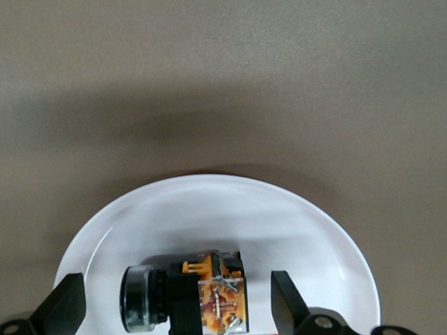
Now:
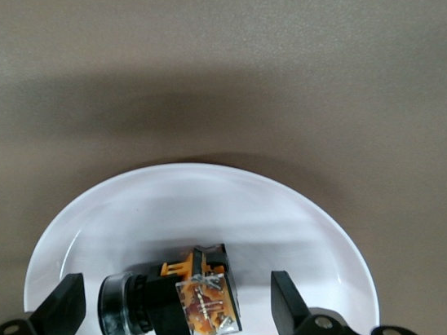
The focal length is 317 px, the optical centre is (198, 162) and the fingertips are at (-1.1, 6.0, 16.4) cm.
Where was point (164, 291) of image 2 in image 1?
[185, 287]
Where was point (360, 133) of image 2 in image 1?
[354, 141]
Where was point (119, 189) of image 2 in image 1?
[137, 201]
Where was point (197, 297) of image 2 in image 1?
[214, 297]
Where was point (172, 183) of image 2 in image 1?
[185, 193]
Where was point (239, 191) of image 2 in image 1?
[246, 198]
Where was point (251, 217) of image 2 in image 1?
[258, 220]
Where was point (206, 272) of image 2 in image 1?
[224, 275]
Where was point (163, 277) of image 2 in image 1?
[184, 274]
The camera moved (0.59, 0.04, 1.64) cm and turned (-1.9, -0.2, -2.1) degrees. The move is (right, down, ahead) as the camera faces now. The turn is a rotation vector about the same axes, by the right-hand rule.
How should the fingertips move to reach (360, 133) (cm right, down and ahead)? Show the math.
Match in image 1: (354, 141)
Lens distortion: small
With the camera's turn undone = (354, 141) rotated by (1.9, 0.2, 2.1) degrees = (357, 136)
Shift in x = 357 − 360 = -3 px, too small to triangulate
Depth by eye ≈ 14.8 cm
Right of the camera = (x − centre x) × depth / focal length = (360 − 198) × 14.8 / 317 = 7.6 cm
Down from the camera = (y − centre y) × depth / focal length = (133 − 162) × 14.8 / 317 = -1.4 cm
Offset = (right, down, depth) − fingertips = (7.6, -1.4, 14.8) − (-1.1, 6.0, 16.4) = (8.7, -7.4, -1.6) cm
Between the fingers? no
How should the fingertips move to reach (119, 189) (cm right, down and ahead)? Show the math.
Match in image 1: (137, 201)
Lens distortion: small
With the camera's turn undone = (137, 201) rotated by (1.9, 0.2, 2.1) degrees = (137, 188)
Shift in x = 137 − 119 = 18 px
Pixels from centre = 137 − 198 = -61 px
Depth = (focal length × move right − pixels from centre × move ahead) / shift = (317 × 0.59 − (-61) × 1.64) / 18 = (187.03 − (-100.04)) / 18 = 287.07 / 18 = 15.9 cm
Right of the camera = (x − centre x) × depth / focal length = (119 − 198) × 15.9 / 317 = -4.0 cm
Down from the camera = (y − centre y) × depth / focal length = (189 − 162) × 15.9 / 317 = 1.4 cm
Offset = (right, down, depth) − fingertips = (-4.0, 1.4, 15.9) − (-1.1, 6.0, 16.4) = (-2.9, -4.6, -0.5) cm
Between the fingers? no
